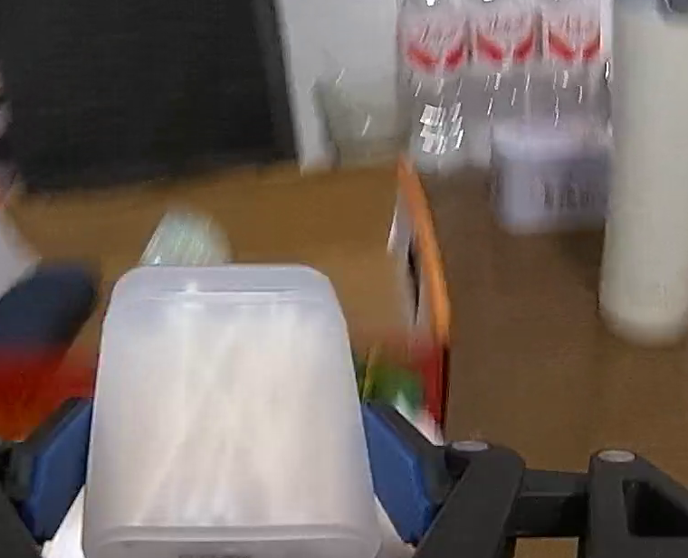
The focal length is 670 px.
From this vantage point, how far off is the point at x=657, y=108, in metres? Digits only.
0.322
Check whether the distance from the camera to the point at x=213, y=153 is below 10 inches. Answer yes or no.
no
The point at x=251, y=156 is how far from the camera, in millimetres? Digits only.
559
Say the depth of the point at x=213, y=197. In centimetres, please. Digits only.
48.7
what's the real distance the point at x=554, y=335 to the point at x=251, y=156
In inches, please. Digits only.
11.7
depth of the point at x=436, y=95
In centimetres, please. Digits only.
59.3
